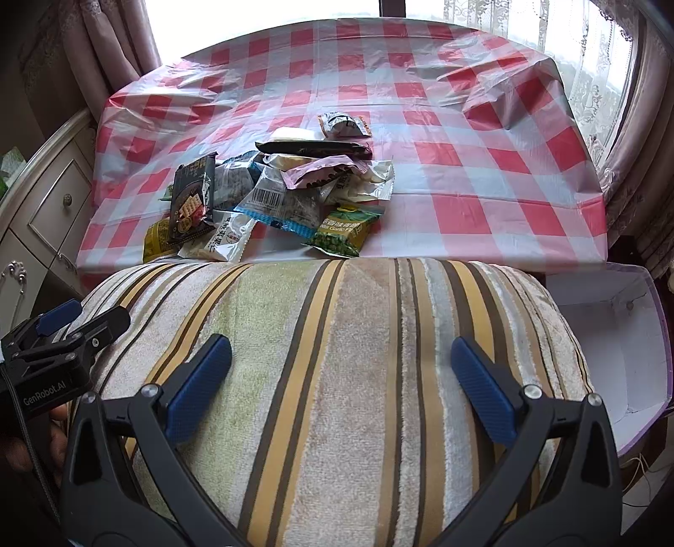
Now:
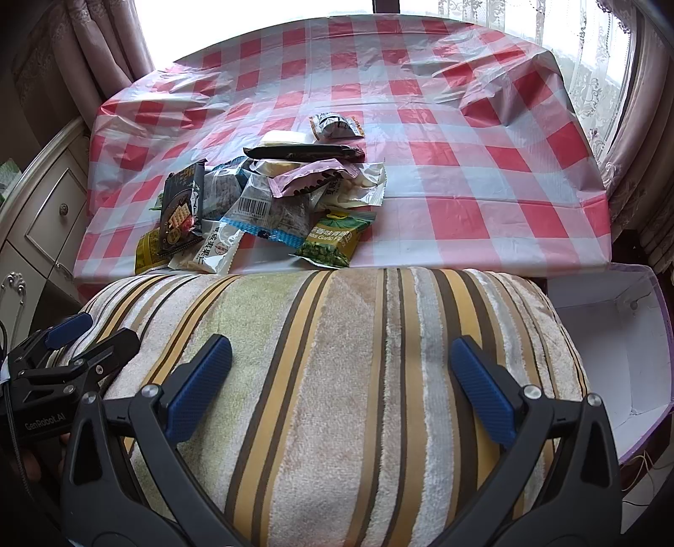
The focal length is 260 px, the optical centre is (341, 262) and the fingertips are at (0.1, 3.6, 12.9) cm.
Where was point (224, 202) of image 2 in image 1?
[235, 193]
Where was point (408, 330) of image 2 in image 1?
[421, 310]
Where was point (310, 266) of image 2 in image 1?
[322, 255]
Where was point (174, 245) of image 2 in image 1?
[185, 234]
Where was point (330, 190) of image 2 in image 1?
[340, 184]
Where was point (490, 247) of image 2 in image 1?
[491, 242]
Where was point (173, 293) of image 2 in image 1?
[185, 279]
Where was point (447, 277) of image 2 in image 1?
[455, 267]
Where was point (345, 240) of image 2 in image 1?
[356, 231]
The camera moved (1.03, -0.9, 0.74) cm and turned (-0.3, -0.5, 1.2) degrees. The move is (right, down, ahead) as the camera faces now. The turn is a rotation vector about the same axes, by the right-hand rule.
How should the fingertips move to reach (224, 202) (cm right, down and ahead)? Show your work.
In image 1: (235, 193)
Lens distortion: too large to triangulate
Depth by eye ≈ 24.9 cm
Right of the camera ≈ -12.4 cm
Down from the camera ≈ -6.3 cm
From the fingertips = (right, down, depth) - fingertips = (-12.4, -6.3, 24.9) - (0.1, 3.6, 12.9) = (-12.5, -9.9, 12.0) cm
Would the fingertips close on that exact spot? no
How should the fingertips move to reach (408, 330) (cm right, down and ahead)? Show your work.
In image 1: (421, 310)
Lens distortion: small
Corrected for the turn = (421, 310) rotated by (0.3, 0.5, -1.2) degrees = (424, 307)
Shift in y = 307 - 330 = -23 px
Pixels from centre = 307 - 262 = 45 px
Depth = (focal length * move down - pixels from centre * move ahead) / shift = (260 * (-0.9) - 45 * 0.74) / (-23) = (-234 - 33.3) / (-23) = -267.3 / (-23) = 11.6 cm
Right of the camera ≈ 3.1 cm
Down from the camera ≈ 3.2 cm
From the fingertips = (right, down, depth) - fingertips = (3.1, 3.2, 11.6) - (0.1, 3.6, 12.9) = (3.0, -0.4, -1.3) cm
Would the fingertips close on that exact spot? maybe
